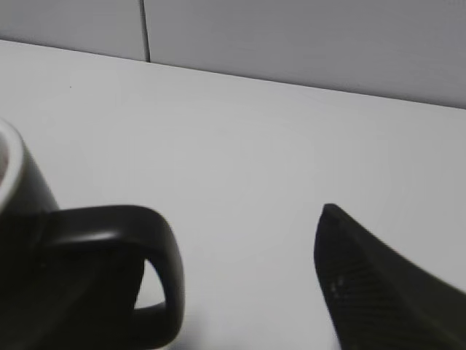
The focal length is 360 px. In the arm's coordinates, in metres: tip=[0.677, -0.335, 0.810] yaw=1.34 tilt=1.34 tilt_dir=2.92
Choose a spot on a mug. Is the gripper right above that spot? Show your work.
Mug: pixel (100, 227)
Where the gripper would land: (232, 309)
Error right in the image ≈ -0.031 m
Error up in the image ≈ -0.023 m (measured parallel to the ground, though from here the point appears above the landing spot)
Image right, in the arm's axes = (cos(yaw), sin(yaw)) = (cos(1.34), sin(1.34)) = (0.229, 0.973)
Image up, in the arm's axes = (-sin(yaw), cos(yaw)) = (-0.973, 0.229)
Move = error right × image right + error up × image up = -0.031 × (0.229, 0.973) + (-0.023) × (-0.973, 0.229) = (0.015, -0.035) m
Goal = tip + move = (0.677, -0.335) + (0.015, -0.035) = (0.692, -0.370) m
Length of the move = √(0.015² + (-0.035)²) = 0.038 m
Lined up (within 0.02 m)? 0.038 ≥ 0.02, so no
